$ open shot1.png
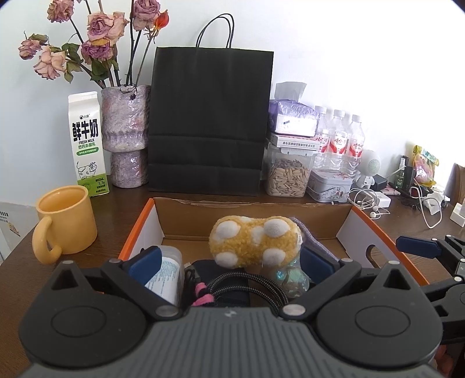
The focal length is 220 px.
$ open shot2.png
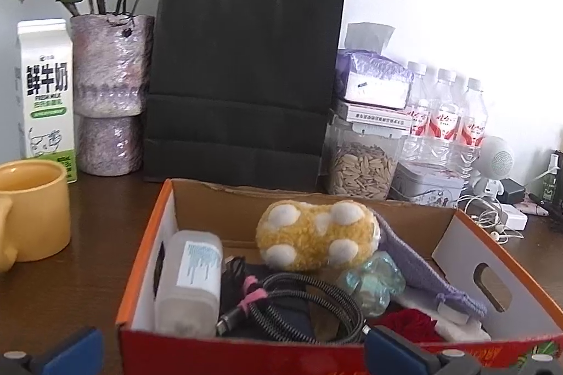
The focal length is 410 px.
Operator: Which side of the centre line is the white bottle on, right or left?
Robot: left
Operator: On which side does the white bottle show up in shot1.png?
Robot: right
